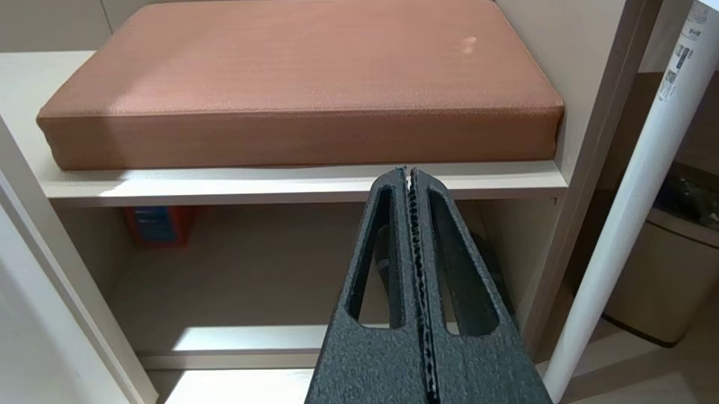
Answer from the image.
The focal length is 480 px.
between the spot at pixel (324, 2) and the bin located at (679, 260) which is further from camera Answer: I think the spot at pixel (324, 2).
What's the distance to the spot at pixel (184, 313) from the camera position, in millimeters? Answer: About 921 mm from the camera.
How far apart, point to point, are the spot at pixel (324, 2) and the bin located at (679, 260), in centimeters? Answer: They're about 78.3 cm apart.
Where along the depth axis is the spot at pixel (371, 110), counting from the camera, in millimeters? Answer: Roughly 610 mm from the viewpoint.
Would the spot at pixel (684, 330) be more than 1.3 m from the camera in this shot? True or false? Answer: false
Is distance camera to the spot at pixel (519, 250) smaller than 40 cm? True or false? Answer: false
